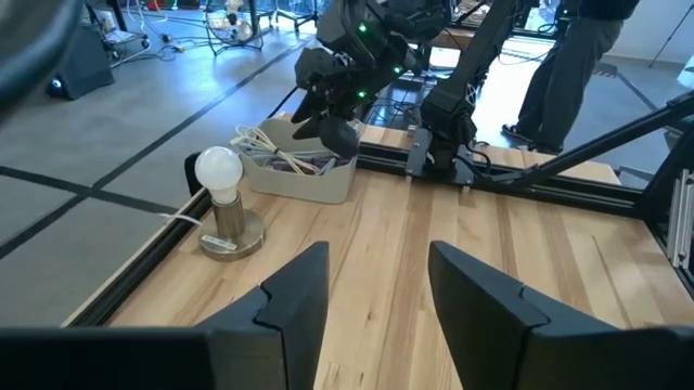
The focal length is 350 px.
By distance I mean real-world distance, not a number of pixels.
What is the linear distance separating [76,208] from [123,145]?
684 millimetres

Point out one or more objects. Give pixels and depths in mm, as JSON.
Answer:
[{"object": "white bin", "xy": [308, 185], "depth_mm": 585}]

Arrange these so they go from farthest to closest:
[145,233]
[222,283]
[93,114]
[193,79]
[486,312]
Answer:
[193,79] → [93,114] → [145,233] → [222,283] → [486,312]

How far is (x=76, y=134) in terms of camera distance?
2442 mm

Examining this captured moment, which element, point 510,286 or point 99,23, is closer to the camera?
point 510,286

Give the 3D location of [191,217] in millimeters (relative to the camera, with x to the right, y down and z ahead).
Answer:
(-243, 29, 538)

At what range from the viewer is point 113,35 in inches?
140.81

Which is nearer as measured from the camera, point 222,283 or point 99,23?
point 222,283

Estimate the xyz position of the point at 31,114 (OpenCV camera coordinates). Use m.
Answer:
(-2.388, -0.633, 2.616)

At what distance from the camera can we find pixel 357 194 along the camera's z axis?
0.631m

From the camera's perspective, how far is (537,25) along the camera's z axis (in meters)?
1.853

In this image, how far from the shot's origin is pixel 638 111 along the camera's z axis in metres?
3.078

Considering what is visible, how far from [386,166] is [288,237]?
0.251 metres

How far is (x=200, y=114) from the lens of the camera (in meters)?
2.768

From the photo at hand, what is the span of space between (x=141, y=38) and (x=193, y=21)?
3.537 ft

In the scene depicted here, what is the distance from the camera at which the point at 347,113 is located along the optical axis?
1.623ft

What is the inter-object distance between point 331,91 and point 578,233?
1.503 feet

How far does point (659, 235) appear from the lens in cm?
57.0
